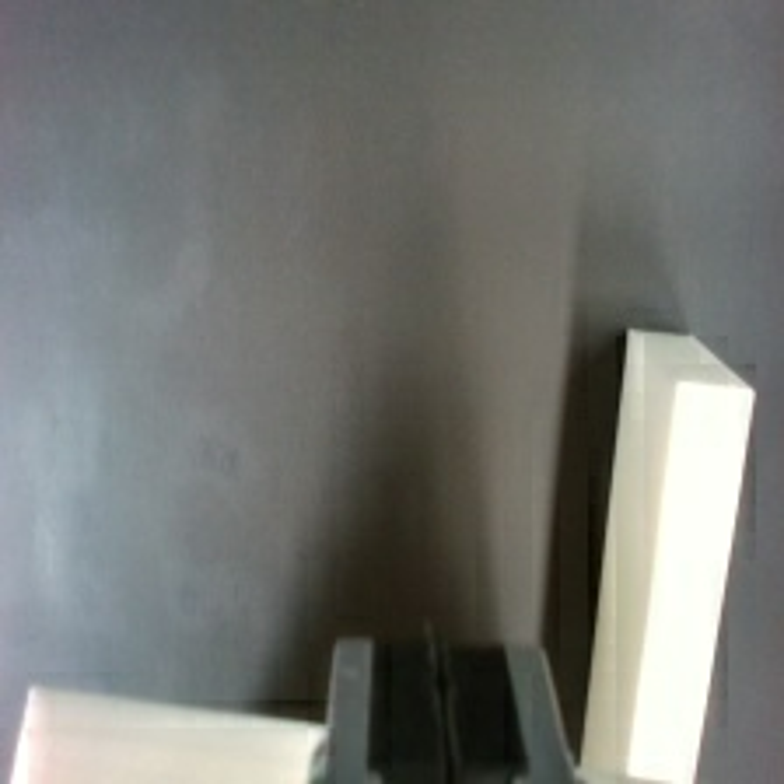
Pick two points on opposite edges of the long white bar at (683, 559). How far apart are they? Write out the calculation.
Actual size: about 3.3 cm
Opposite edges: (607, 552), (726, 564)
Size in pixels = sqrt((726 - 607)^2 + (564 - 552)^2) = 120 px
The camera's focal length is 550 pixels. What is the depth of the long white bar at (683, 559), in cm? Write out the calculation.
Distance = focal length * actual size / size in pixels = 550 * 3.3 / 120 = 15.1 cm
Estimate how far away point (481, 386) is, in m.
0.170
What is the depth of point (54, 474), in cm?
17.1
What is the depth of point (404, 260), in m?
0.163
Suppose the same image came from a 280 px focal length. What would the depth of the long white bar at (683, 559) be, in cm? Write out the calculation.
Distance = focal length * actual size / size in pixels = 280 * 3.3 / 120 = 7.7 cm
